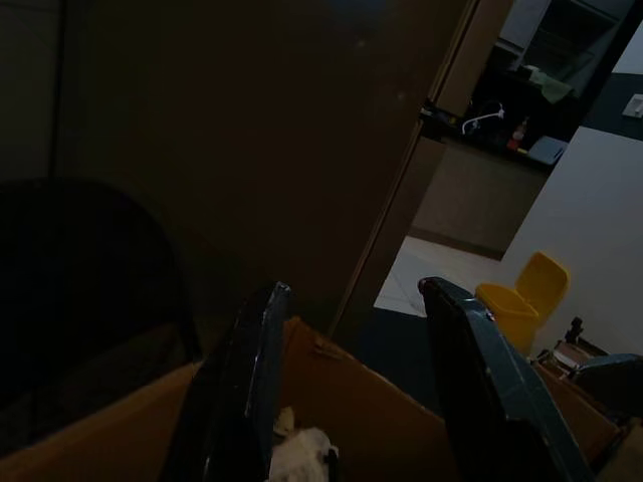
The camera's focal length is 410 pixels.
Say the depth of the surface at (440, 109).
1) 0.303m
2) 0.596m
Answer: 2
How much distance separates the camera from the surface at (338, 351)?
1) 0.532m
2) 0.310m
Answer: 1
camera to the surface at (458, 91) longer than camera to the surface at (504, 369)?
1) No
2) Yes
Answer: 2
